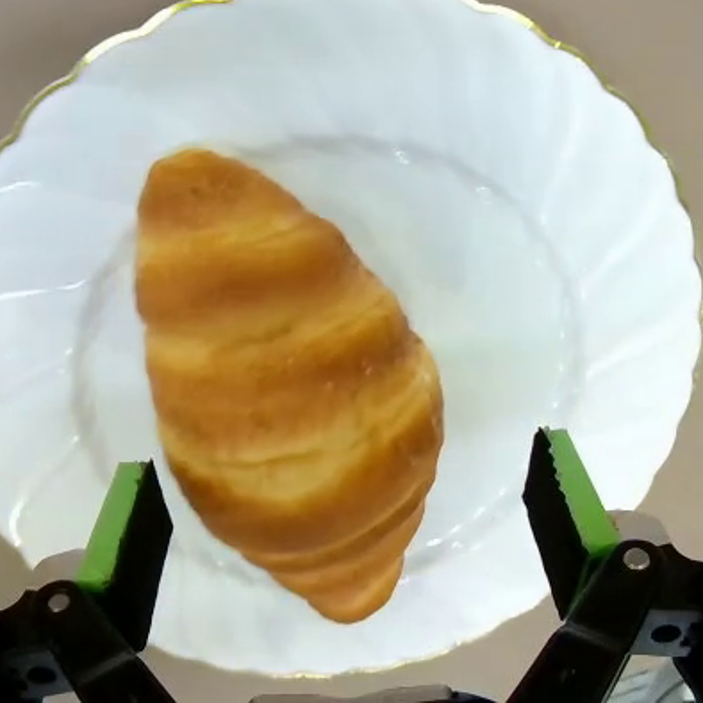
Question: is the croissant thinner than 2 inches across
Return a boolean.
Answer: False

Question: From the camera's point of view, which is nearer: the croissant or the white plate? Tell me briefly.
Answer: The croissant.

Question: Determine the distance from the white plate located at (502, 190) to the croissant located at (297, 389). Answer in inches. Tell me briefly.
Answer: 2.9 inches

